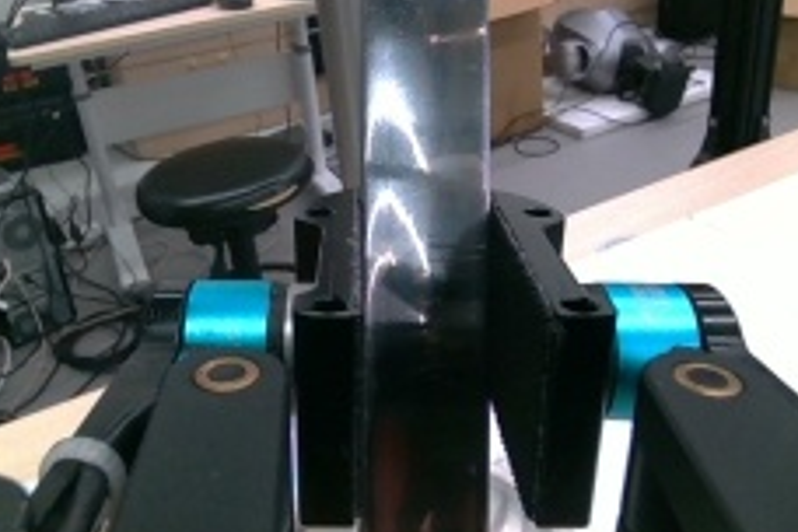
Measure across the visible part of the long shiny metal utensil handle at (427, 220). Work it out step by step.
True size ≈ 1.6 cm
Edge pixels: (358, 220), (488, 220)
Size in the image = 488 - 358 = 130 px
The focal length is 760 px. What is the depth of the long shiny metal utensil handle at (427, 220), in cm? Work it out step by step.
Distance from the camera = focal length * true size / size in the image = 760 * 1.6 / 130 = 9.4 cm
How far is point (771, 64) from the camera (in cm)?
140.0
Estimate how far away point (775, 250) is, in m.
0.55
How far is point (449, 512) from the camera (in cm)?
8.5
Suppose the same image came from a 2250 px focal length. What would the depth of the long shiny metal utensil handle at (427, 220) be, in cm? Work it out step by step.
Distance from the camera = focal length * true size / size in the image = 2250 * 1.6 / 130 = 27.7 cm
